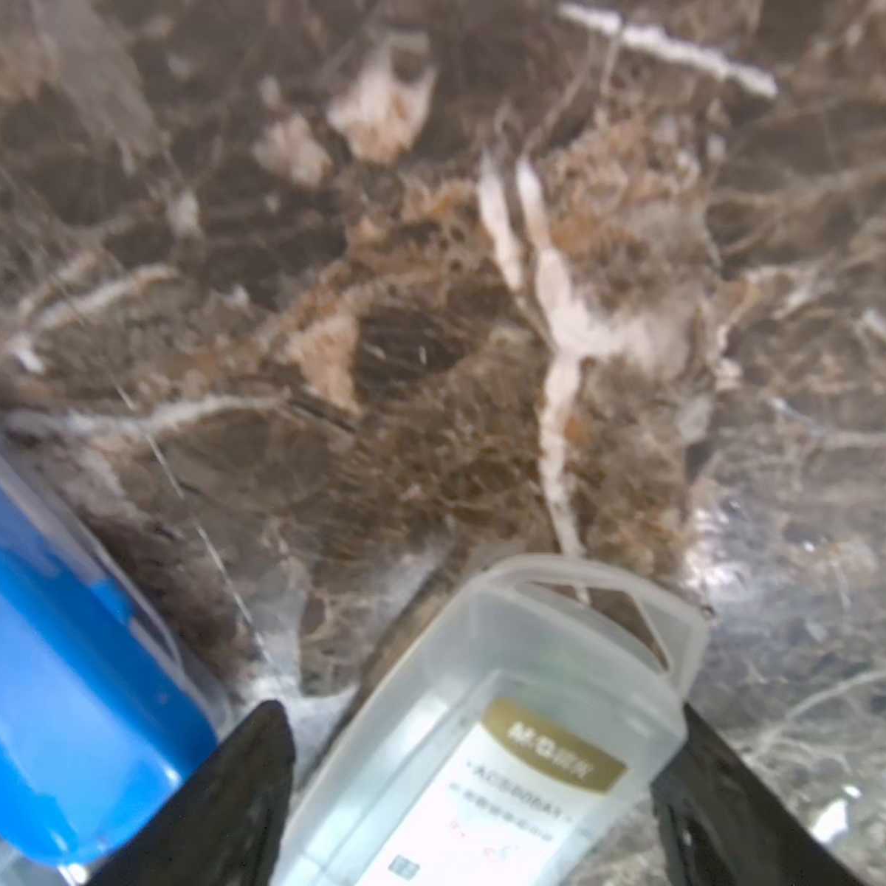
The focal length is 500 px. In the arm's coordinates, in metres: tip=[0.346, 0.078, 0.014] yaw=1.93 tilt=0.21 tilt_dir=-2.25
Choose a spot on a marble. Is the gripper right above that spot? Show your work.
Marble: pixel (249, 342)
Spot straight below the gripper: (469, 723)
Gap right in the image ≈ -0.037 m
Gap up in the image ≈ 0.066 m
Image right, in the arm's axes = (cos(yaw), sin(yaw)) = (cos(1.93), sin(1.93)) = (-0.352, 0.936)
Image up, in the arm's axes = (-sin(yaw), cos(yaw)) = (-0.936, -0.352)
Move = gap right × image right + gap up × image up = -0.037 × (-0.352, 0.936) + 0.066 × (-0.936, -0.352) = (-0.049, -0.058) m
Target = tip + move = (0.346, 0.078) + (-0.049, -0.058) = (0.297, 0.020) m
Distance to move = √((-0.049)² + (-0.058)²) = 0.076 m
Lined up (within 0.02 m)? 0.076 ≥ 0.02, so no
